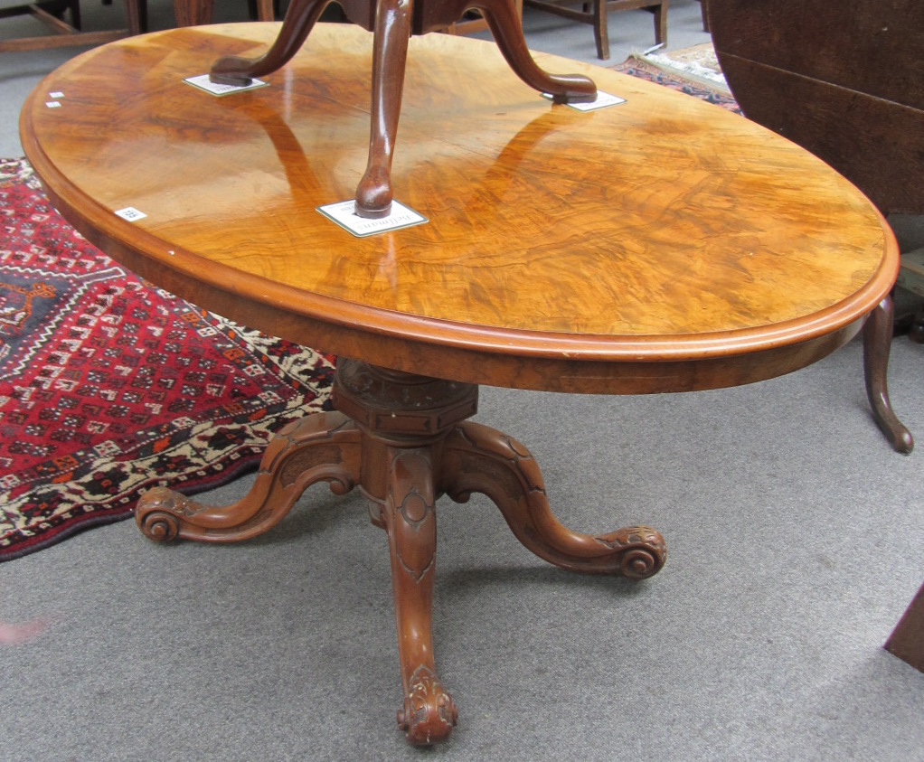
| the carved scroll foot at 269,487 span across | 0.10 m. |
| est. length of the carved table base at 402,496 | 0.82 m. |
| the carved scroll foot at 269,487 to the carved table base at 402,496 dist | 0.27 m. |
